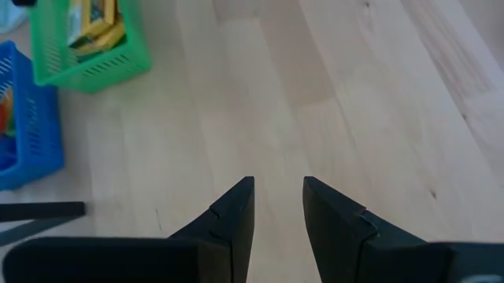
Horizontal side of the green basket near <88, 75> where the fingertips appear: right
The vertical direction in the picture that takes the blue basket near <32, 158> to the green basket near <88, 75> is up.
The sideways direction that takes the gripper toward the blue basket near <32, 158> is left.
